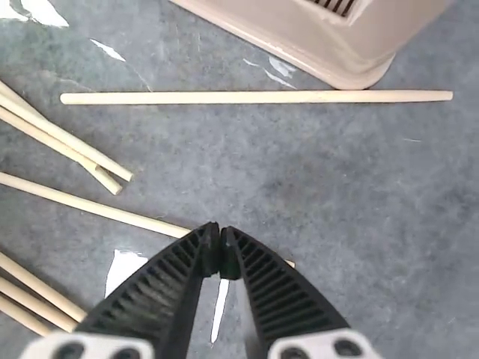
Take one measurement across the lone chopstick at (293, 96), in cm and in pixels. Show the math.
Real size ~ 19.9 cm
Edges: (60, 98), (452, 95)
Apparent size = sqrt((452 - 60)**2 + (98 - 95)**2) = 392 px
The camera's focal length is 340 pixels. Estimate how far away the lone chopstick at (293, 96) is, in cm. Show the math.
Distance from the camera = focal length * real size / apparent size = 340 * 19.9 / 392 = 17.3 cm
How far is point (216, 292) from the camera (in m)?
0.178
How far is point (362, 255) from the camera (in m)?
0.169
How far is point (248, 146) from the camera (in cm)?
17.4
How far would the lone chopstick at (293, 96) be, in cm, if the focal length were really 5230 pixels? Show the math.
Distance from the camera = focal length * real size / apparent size = 5230 * 19.9 / 392 = 265.5 cm
